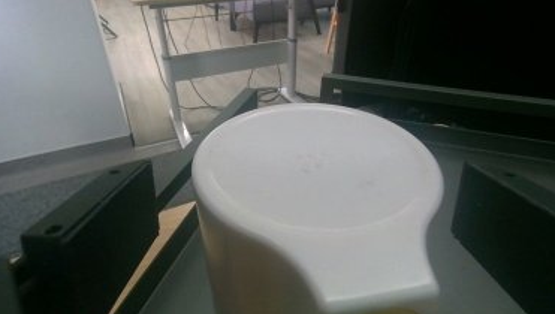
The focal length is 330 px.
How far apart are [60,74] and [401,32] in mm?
1501

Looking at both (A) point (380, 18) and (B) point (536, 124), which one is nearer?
(B) point (536, 124)

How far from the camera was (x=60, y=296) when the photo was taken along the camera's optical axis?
0.199ft

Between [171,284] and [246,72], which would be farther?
[246,72]

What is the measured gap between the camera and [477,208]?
8.7cm

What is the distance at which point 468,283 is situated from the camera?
18.2 centimetres

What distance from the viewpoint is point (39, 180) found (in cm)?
152.5

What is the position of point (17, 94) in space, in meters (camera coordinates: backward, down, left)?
(-1.398, -0.271, 1.135)

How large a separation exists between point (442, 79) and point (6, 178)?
1.94 m

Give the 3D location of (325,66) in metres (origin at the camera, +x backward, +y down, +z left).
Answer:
(-2.726, -0.762, -0.402)

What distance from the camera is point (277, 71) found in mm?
2530

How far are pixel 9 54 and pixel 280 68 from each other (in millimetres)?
1652

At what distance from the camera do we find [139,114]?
6.709 feet

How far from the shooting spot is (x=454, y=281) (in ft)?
0.60

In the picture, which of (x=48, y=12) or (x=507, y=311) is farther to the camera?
(x=48, y=12)

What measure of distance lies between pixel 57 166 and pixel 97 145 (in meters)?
0.20

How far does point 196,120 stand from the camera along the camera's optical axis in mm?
1963
